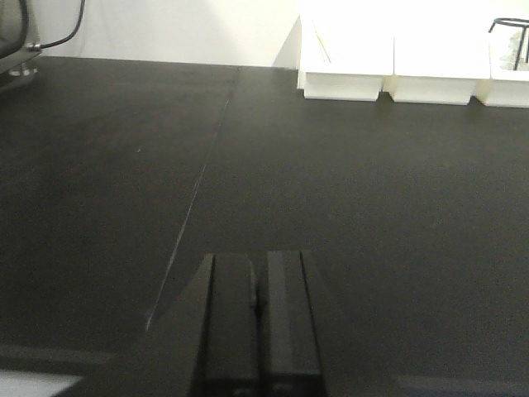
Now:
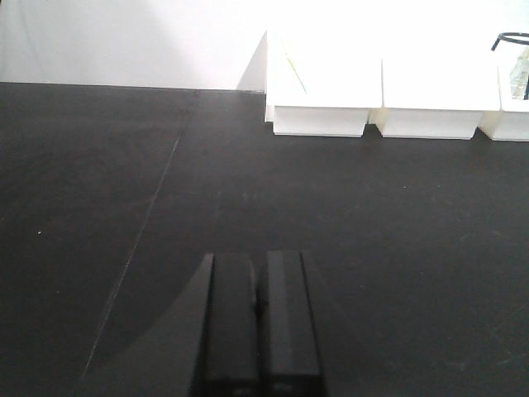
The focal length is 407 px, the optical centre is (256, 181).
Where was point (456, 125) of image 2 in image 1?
[455, 91]
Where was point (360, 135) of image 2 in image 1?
[375, 99]
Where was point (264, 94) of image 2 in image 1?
[295, 70]
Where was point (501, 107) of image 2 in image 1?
[491, 76]
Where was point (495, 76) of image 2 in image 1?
[487, 51]
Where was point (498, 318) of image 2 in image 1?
[462, 205]
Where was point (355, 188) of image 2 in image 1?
[367, 133]
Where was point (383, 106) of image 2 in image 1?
[394, 73]
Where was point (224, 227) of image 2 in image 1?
[268, 152]
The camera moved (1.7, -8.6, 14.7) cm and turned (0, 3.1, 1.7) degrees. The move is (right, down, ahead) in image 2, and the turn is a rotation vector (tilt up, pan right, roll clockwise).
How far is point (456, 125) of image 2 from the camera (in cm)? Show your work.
In image 1: (455, 91)
Lens distortion: small
With the camera's turn undone = (455, 91) rotated by (0, -3.1, -1.7) degrees = (426, 88)
Shift in y = 88 - 125 = -37 px
Pixels from centre = 88 - 181 = -93 px
Depth = (focal length * move down - pixels from centre * move ahead) / shift = (407 * (-8.6) - (-93) * 14.7) / (-37) = (-3500.2 - (-1367.1)) / (-37) = -2133.1 / (-37) = 57.7 cm
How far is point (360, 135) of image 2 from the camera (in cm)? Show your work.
In image 1: (375, 99)
Lens distortion: small
With the camera's turn undone = (375, 99) rotated by (0, -3.1, -1.7) degrees = (349, 97)
Shift in y = 97 - 135 = -38 px
Pixels from centre = 97 - 181 = -84 px
Depth = (focal length * move down - pixels from centre * move ahead) / shift = (407 * (-8.6) - (-84) * 14.7) / (-38) = (-3500.2 - (-1234.8)) / (-38) = -2265.4 / (-38) = 59.6 cm
